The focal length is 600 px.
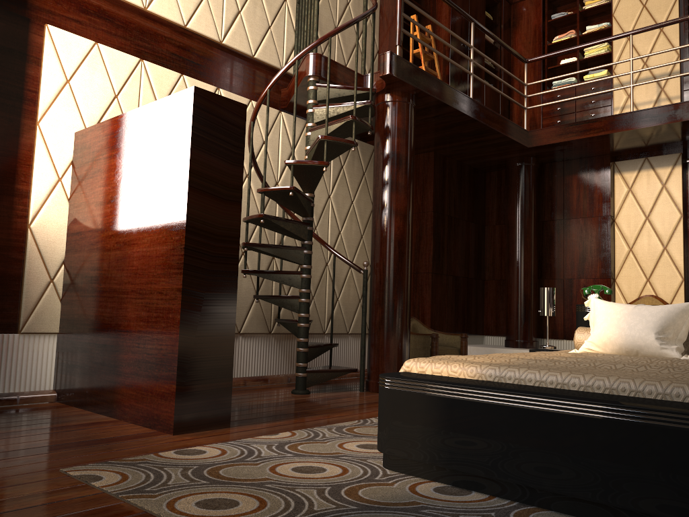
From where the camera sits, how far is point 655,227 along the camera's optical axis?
18.3 feet

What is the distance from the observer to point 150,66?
12.8ft

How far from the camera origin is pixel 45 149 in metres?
3.39

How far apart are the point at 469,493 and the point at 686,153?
5003mm

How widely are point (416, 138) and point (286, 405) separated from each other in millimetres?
3024

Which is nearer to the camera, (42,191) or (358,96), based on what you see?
(42,191)

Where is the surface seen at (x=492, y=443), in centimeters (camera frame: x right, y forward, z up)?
(45, 180, -56)

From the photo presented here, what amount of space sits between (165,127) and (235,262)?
72cm

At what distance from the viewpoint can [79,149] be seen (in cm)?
346

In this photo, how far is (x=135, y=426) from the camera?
8.95 feet

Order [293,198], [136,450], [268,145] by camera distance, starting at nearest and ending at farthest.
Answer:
[136,450] → [293,198] → [268,145]

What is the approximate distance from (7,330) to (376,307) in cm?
233

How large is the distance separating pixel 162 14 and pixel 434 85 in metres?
2.01

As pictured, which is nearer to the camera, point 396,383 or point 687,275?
point 396,383

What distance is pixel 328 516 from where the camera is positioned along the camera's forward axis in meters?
1.58

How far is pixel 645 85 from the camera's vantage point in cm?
577

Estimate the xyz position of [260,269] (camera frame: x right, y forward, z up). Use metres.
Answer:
(-0.64, 4.53, -0.08)

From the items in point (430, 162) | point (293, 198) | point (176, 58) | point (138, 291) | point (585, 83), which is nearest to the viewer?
point (138, 291)

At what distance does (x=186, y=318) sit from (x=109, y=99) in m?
1.79

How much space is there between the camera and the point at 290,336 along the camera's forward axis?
477 centimetres

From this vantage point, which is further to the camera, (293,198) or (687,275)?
(687,275)

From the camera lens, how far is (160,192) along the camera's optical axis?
2816mm

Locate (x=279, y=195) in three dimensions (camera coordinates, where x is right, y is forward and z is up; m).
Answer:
(-0.42, 3.87, 0.41)
